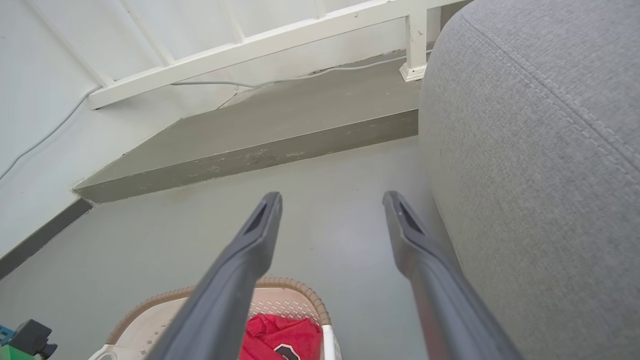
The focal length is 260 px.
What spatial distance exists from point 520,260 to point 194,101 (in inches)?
36.41

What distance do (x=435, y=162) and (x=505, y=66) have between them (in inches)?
5.01

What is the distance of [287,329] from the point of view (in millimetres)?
334

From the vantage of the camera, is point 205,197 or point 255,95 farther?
point 255,95

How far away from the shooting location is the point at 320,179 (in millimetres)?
585

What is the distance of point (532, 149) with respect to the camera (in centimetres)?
15.1

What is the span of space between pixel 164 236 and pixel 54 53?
514 millimetres

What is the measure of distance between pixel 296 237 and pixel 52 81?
0.71m

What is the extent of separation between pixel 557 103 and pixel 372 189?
0.39 m

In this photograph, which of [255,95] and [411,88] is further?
[255,95]

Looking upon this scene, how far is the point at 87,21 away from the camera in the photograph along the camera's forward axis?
0.60 metres

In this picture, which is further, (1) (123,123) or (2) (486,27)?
(1) (123,123)

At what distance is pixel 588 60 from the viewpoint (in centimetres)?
14.0

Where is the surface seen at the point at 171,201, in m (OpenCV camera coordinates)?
(-0.392, 0.058, 0.684)

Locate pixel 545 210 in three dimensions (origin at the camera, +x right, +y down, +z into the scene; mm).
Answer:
(125, 17, 138)

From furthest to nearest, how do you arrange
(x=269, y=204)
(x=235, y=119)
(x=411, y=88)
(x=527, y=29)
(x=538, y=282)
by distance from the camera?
(x=235, y=119)
(x=411, y=88)
(x=527, y=29)
(x=538, y=282)
(x=269, y=204)

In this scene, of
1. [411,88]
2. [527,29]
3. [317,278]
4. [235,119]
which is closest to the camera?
[527,29]

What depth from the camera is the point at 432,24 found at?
68.7 cm

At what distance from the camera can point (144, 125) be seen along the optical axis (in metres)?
0.79

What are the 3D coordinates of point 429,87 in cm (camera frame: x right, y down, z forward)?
(12.9, -10.9, 29.9)

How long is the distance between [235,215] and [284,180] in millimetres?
138

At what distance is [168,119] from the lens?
0.83 meters

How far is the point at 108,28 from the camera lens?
2.095 ft
